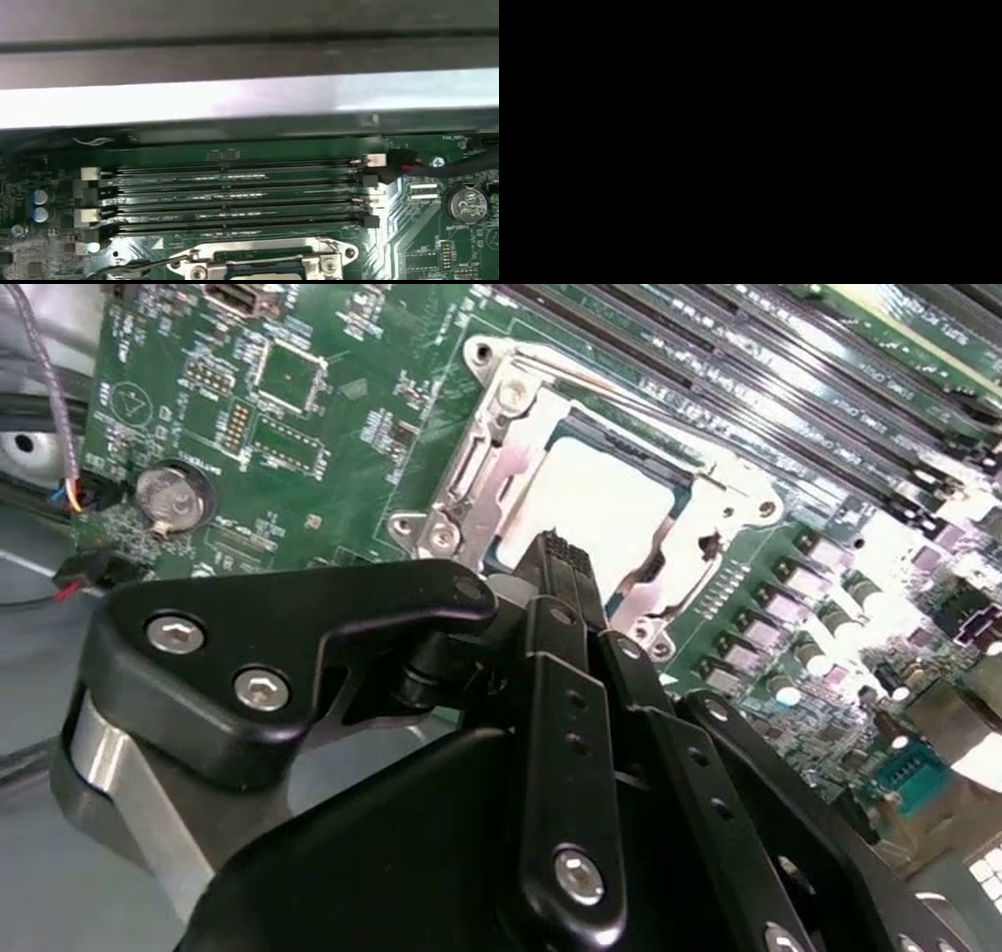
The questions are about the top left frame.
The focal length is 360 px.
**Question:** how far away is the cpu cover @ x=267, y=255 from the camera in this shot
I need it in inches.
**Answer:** 7.6 in

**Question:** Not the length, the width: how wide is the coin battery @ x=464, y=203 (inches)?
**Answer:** 0.9 in

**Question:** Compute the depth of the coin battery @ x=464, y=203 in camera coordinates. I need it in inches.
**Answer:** 7.7 in

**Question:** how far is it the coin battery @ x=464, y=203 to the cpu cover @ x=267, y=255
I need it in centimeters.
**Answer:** 11.0 cm

